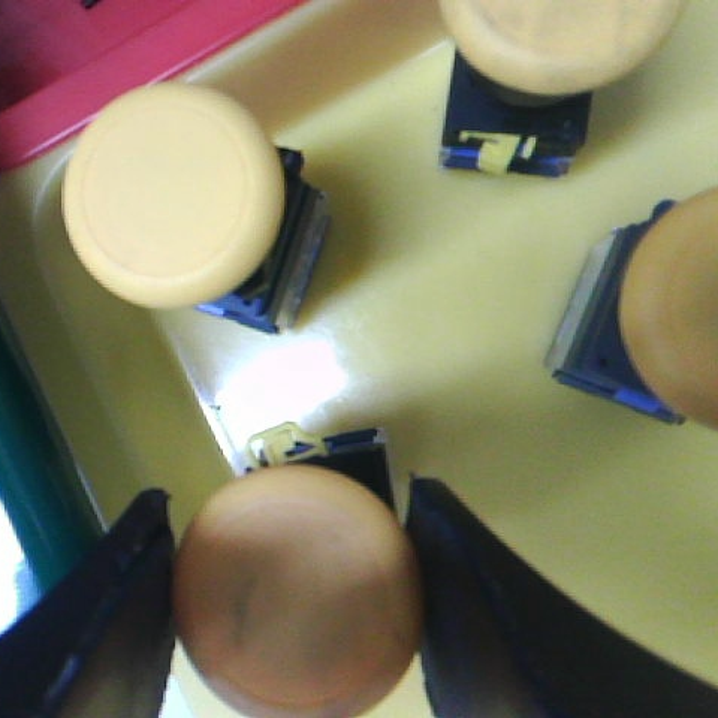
to reach the yellow tray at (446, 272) do the jaws go right? Answer yes or no.
Answer: Yes
to reach the yellow button at (174, 186) do the jaws go right? Answer yes or no.
Answer: No
How far away from the viewer does the yellow button at (174, 186) sit? Answer in cm.
Answer: Roughly 12 centimetres.
How far is the yellow tray from the tool's pointing line, up or down, in the wrist camera image? Answer in cm.
Answer: 2 centimetres up in the tool frame.
